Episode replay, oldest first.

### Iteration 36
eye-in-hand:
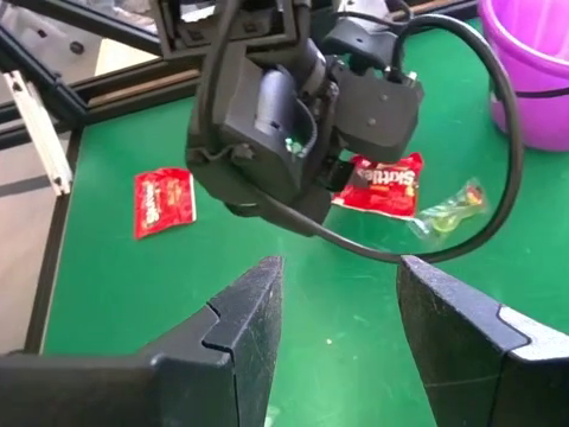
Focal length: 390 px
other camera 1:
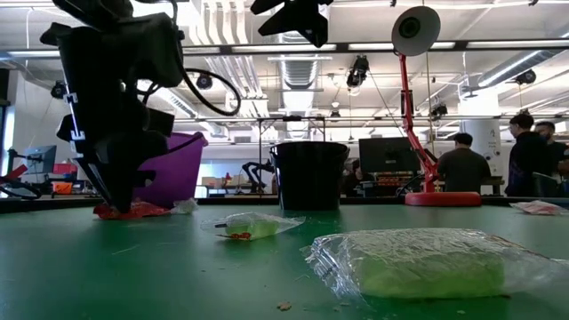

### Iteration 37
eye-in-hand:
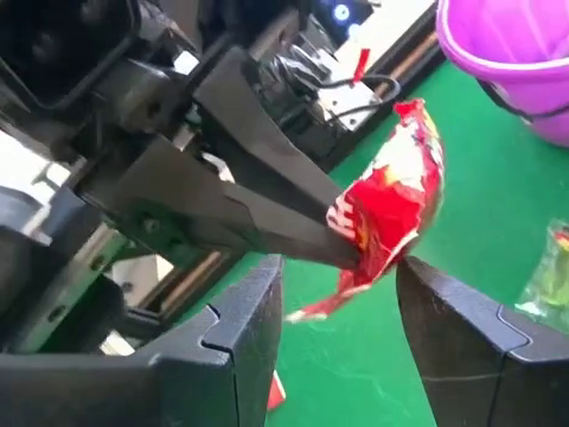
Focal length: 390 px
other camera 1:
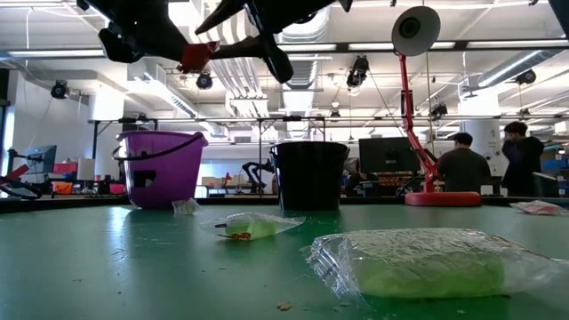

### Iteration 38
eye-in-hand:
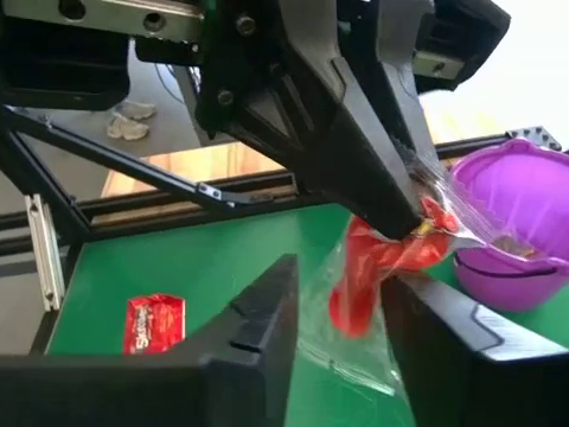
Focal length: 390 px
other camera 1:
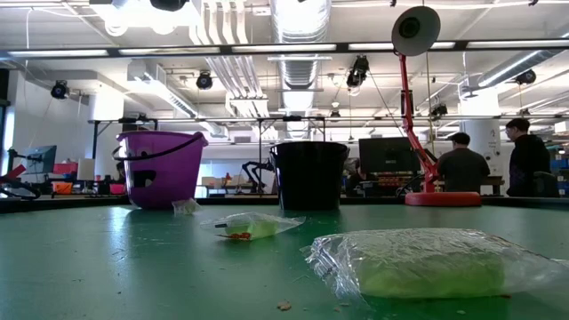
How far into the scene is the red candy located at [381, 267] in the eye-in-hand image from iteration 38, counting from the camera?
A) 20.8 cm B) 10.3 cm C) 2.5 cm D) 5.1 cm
B
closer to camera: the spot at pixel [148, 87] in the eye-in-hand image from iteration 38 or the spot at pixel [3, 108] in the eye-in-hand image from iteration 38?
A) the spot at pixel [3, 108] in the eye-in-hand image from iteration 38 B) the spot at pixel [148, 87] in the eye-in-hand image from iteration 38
A
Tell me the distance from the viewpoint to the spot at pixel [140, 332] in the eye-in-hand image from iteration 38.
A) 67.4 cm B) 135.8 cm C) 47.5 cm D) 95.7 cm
C
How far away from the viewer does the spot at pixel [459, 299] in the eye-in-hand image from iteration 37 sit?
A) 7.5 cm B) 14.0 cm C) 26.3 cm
A
